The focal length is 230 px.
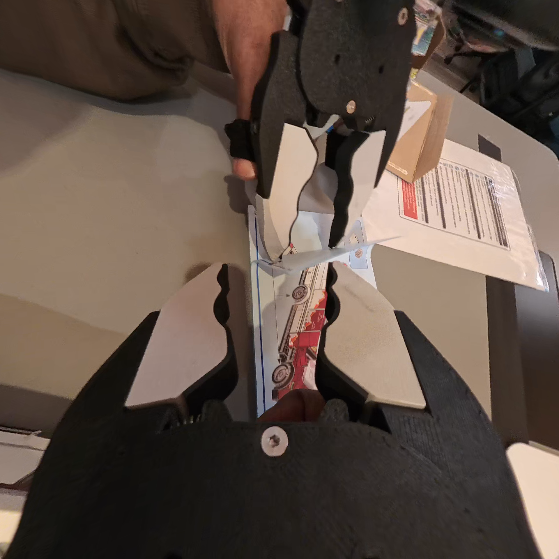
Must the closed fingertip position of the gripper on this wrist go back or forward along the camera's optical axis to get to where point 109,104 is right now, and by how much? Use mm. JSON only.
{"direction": "forward", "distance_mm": 74}

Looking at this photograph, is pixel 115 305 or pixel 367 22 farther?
pixel 115 305

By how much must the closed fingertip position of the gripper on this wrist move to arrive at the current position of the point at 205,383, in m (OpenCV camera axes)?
(-0.020, 0.038, -0.078)

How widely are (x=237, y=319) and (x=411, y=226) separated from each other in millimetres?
233

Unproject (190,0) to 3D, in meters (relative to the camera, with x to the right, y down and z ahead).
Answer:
(-0.053, -0.168, 0.141)

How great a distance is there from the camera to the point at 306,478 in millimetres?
45

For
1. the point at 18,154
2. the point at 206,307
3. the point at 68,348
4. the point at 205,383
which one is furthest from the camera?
the point at 18,154

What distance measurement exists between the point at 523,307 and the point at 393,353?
0.35 m

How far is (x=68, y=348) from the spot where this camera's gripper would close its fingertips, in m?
0.15

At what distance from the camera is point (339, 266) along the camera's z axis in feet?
0.39

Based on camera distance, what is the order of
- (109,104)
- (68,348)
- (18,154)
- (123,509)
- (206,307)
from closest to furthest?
(123,509), (206,307), (68,348), (18,154), (109,104)

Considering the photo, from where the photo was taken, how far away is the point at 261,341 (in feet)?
0.61

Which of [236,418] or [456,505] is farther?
[236,418]

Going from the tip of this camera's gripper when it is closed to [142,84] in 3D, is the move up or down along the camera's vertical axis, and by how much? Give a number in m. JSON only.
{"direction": "up", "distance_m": 0.159}

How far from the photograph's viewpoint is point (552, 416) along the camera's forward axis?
253 mm

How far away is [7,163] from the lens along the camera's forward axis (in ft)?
0.59

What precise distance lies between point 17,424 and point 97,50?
10.21 inches

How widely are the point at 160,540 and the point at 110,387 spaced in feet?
0.13

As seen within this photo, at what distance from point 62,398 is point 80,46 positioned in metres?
0.25

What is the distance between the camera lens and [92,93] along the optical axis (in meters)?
0.21

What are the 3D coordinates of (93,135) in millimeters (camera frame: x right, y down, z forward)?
(-162, -126, 205)

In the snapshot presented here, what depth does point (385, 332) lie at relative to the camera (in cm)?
8.2

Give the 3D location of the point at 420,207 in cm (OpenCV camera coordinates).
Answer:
(17.9, -9.2, 29.7)

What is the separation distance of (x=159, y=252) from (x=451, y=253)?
321 mm

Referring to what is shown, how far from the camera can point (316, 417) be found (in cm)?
10.9

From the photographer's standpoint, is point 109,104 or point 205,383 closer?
point 205,383

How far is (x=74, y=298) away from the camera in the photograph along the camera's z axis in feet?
0.54
